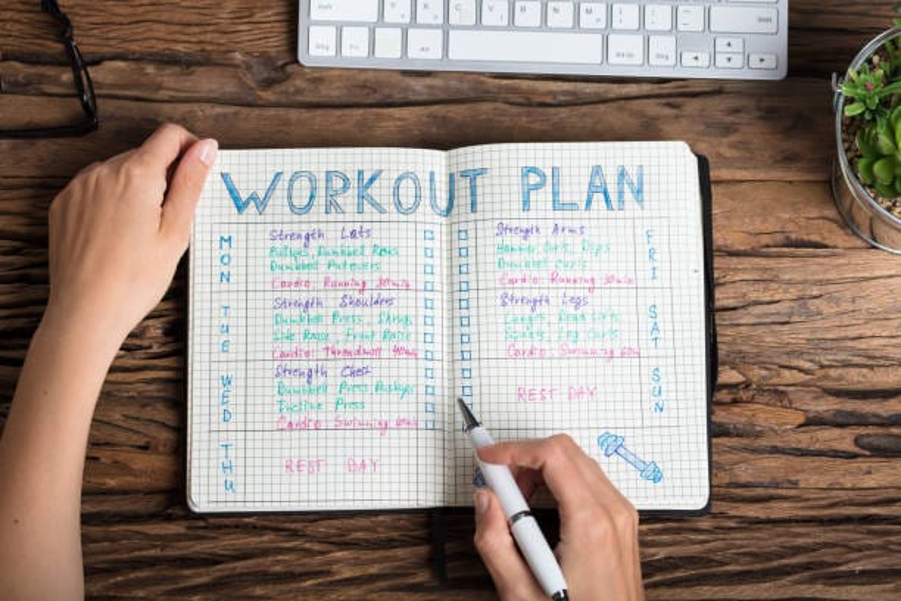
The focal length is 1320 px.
<question>How far away does the keyboard key seen at (524, 46) sit from the point where this was shot?
[1] 139.7 cm [2] 76.6 cm</question>
<answer>2</answer>
<question>Could you estimate how far the open notebook is from the camera?
[1] 74.4 cm [2] 111.9 cm</question>
<answer>1</answer>
<question>How far is the keyboard key seen at (524, 46) away from the notebook page seen at (586, 311)?
[1] 5.4 cm [2] 16.0 cm [3] 9.3 cm</question>
<answer>2</answer>
<question>Looking at this photo, what's the depth of the notebook page seen at (586, 311)?
[1] 35.4 cm [2] 74.2 cm</question>
<answer>2</answer>
<question>What's the distance to point (290, 448) from the camera position?
[1] 19.0 cm [2] 37.4 cm [3] 73.6 cm [4] 144.6 cm</question>
<answer>3</answer>
